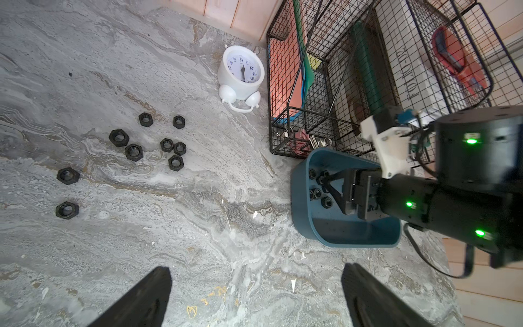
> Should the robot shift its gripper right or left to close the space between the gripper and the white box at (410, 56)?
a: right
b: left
a
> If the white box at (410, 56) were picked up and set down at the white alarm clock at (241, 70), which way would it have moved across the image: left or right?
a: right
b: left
b
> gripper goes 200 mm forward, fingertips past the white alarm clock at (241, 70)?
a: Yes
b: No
b
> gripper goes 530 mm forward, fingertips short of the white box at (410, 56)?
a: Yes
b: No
b
